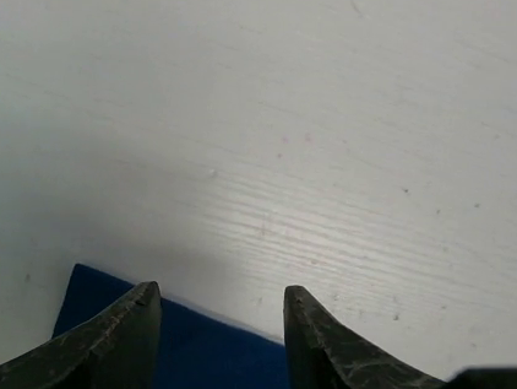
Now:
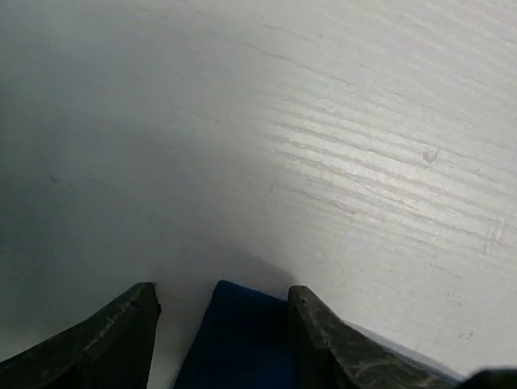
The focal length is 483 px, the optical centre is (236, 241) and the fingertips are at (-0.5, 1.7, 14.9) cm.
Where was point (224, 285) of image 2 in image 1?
[79, 268]
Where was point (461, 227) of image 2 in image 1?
[240, 222]
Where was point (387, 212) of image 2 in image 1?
[186, 214]
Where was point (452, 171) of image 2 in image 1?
[228, 184]
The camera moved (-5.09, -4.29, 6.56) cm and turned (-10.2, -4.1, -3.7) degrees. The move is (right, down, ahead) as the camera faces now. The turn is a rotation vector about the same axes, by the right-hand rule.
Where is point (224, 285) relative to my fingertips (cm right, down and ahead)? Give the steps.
Same point in image 1: (79, 268)
Lens distortion: small
Corrected for the turn = (79, 268) rotated by (10.2, 4.1, 3.7) degrees = (117, 173)
Parallax in y = 173 − 285 = -112 px
Pixels from centre = 173 − 241 = -68 px
Depth = (focal length × move down − pixels from centre × move ahead) / parallax = (483 × (-4.29) − (-68) × 6.56) / (-112) = (-2072.07 − (-446.08)) / (-112) = -1625.99 / (-112) = 14.5 cm
Right of the camera = (x − centre x) × depth / focal length = (224 − 236) × 14.5 / 483 = -0.4 cm
Down from the camera = (y − centre y) × depth / focal length = (285 − 241) × 14.5 / 483 = 1.3 cm
From the fingertips = (right, down, depth) − fingertips = (-0.4, 1.3, 14.5) − (-0.5, 1.7, 14.9) = (0.1, -0.4, -0.4) cm
Would closing now pinch that exact spot? yes
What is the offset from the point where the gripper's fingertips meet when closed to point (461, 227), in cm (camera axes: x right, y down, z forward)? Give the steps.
Same point in image 1: (240, 222)
Lens distortion: small
Corrected for the turn = (240, 222) rotated by (10.2, 4.1, 3.7) degrees = (279, 136)
Parallax in x = 279 − 461 = -182 px
Pixels from centre = 279 − 236 = 43 px
Depth = (focal length × move right − pixels from centre × move ahead) / parallax = (483 × (-5.09) − 43 × 6.56) / (-182) = (-2458.47 − 282.08) / (-182) = -2740.55 / (-182) = 15.1 cm
Right of the camera = (x − centre x) × depth / focal length = (461 − 236) × 15.1 / 483 = 7.0 cm
Down from the camera = (y − centre y) × depth / focal length = (227 − 241) × 15.1 / 483 = -0.4 cm
From the fingertips = (right, down, depth) − fingertips = (7.0, -0.4, 15.1) − (-0.5, 1.7, 14.9) = (7.5, -2.1, 0.2) cm
Would closing now pinch that exact spot? no
